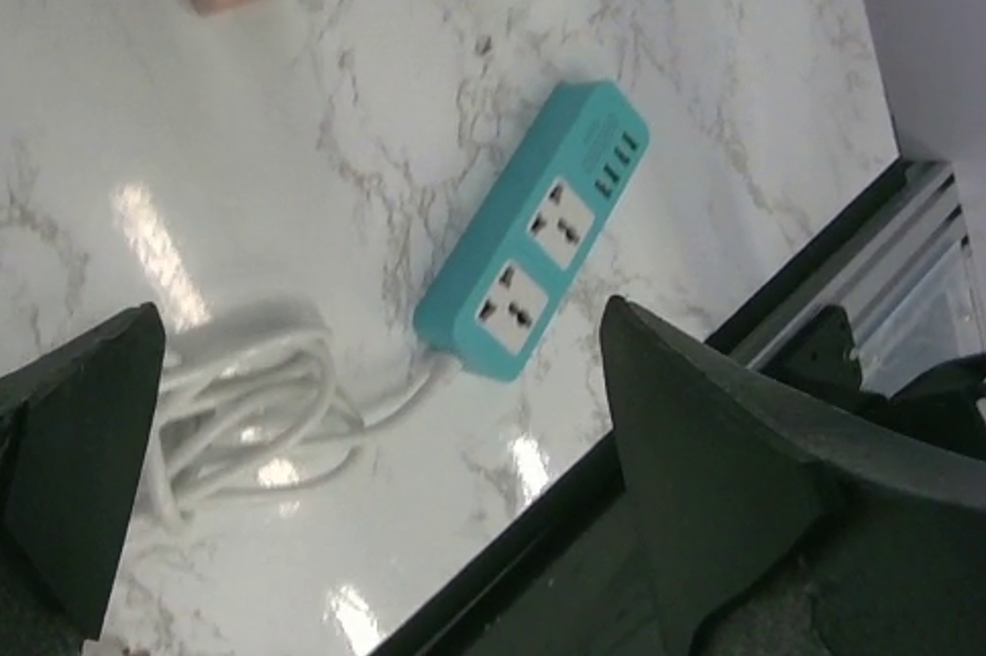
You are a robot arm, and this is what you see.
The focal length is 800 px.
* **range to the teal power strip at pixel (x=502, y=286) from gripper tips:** 0.226m
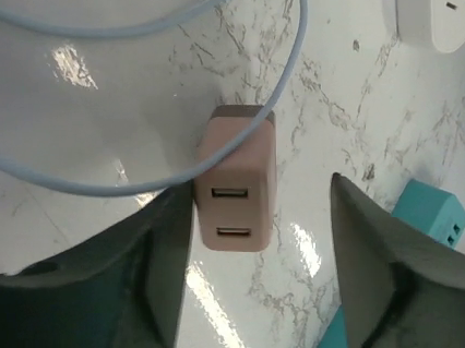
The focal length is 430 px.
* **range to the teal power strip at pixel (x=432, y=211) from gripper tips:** 0.183m
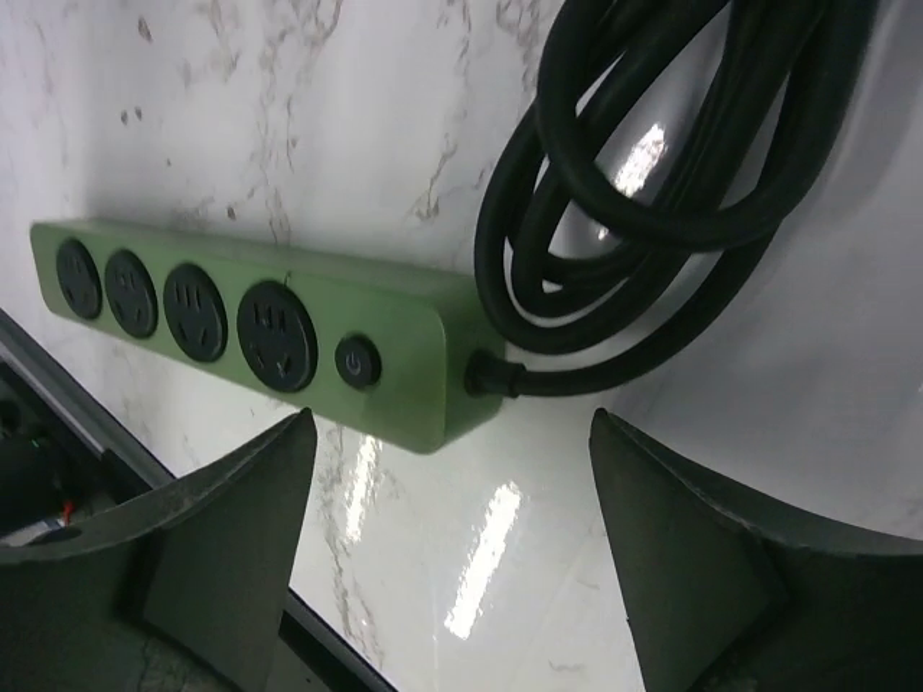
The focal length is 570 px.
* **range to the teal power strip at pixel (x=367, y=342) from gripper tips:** 0.033m
